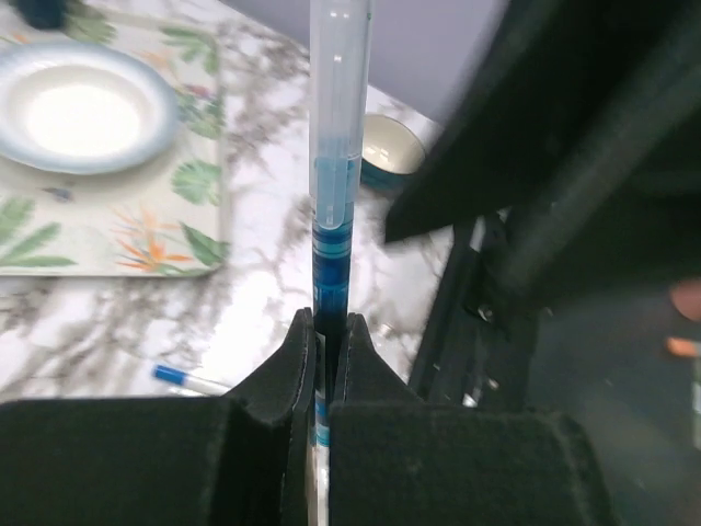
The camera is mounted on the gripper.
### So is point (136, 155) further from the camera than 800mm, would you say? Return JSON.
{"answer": false}

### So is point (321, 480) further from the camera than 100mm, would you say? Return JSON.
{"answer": false}

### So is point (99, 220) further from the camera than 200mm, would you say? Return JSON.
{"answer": true}

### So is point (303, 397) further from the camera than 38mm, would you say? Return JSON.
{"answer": true}

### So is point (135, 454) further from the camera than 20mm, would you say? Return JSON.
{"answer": true}

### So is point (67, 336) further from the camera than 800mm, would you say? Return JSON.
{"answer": false}

